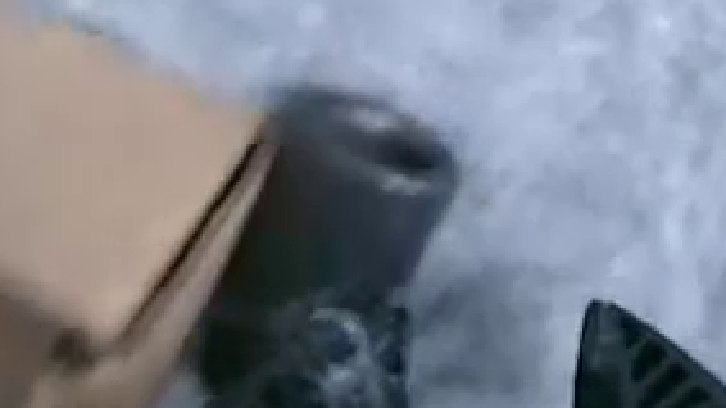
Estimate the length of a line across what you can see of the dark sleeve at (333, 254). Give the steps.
Physical span ≈ 2.0 cm
Edges: (247, 227), (411, 279)
Span in the image = √((411 − 247)² + (279 − 227)²) = 172 px
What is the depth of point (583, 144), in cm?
12.8
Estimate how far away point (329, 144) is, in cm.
12.3
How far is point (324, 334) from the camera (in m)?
0.113
